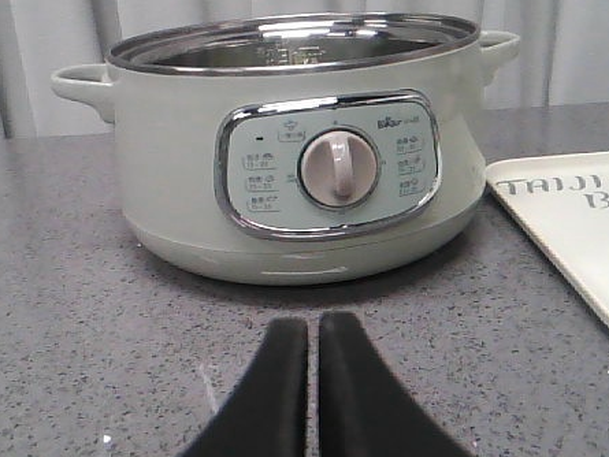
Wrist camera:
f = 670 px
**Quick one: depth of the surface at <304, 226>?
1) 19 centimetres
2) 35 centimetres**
2

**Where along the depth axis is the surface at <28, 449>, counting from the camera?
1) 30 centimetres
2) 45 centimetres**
1

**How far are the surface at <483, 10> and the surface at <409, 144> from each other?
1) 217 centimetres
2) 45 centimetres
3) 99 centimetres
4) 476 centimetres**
2

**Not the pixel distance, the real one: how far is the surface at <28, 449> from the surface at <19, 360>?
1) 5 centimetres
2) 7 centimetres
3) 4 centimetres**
2

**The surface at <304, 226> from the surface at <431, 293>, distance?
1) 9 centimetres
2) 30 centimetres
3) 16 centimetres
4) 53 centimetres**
1

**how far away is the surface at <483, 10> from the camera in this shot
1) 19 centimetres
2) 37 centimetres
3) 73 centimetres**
3

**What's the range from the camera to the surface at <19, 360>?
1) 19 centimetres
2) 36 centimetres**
2

